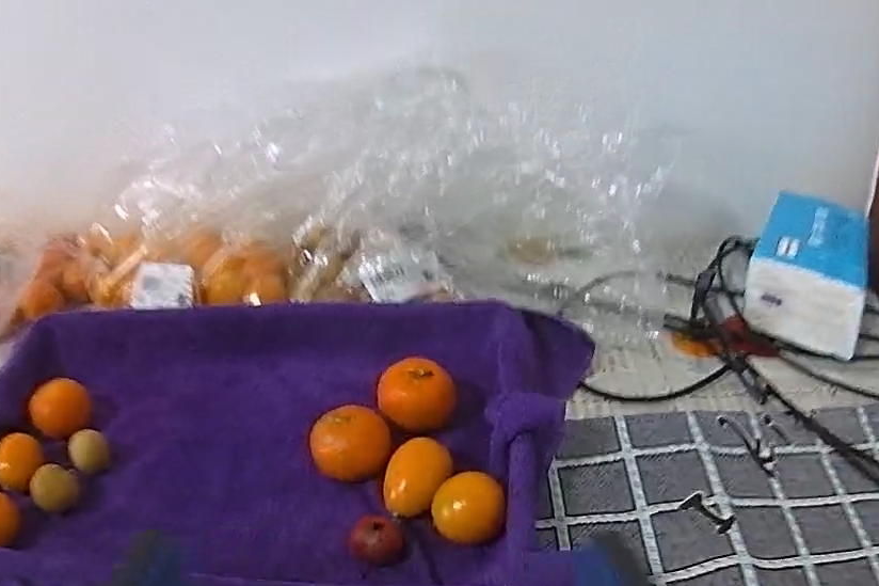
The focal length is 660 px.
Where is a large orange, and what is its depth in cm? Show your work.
Pixel: (347, 439)
Endpoints: (309, 443), (392, 443)
Apparent span = 392 - 309 = 83 px
Physical span ≈ 4.2 cm
Distance = focal length * physical span / apparent span = 660 * 4.2 / 83 = 33.4 cm
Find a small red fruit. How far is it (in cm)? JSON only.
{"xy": [377, 539], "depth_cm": 29.0}
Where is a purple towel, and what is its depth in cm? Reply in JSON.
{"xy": [210, 399], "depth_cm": 40.1}
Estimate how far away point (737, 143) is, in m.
0.477
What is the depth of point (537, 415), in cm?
30.9
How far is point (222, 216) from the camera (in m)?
0.493
